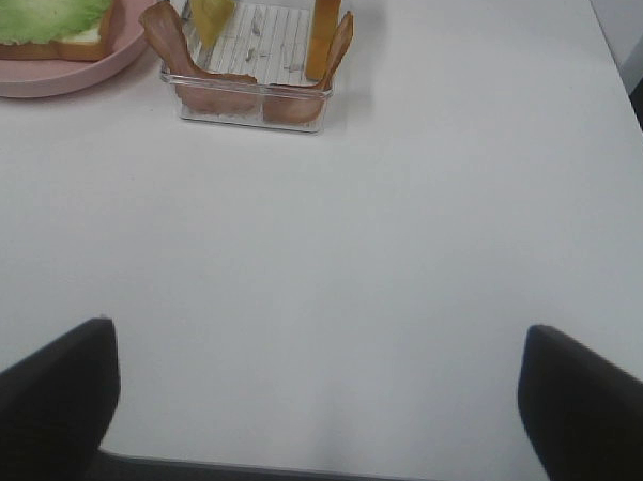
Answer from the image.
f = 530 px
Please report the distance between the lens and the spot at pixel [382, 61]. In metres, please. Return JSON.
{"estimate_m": 0.497}
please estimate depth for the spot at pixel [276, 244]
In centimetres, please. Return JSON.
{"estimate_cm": 38.1}
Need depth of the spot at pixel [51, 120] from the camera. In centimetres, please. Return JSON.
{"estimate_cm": 42.7}
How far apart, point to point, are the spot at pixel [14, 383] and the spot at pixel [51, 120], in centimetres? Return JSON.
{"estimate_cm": 39.6}
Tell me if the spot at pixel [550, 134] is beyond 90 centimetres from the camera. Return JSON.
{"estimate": false}
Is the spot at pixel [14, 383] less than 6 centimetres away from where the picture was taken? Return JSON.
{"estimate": false}
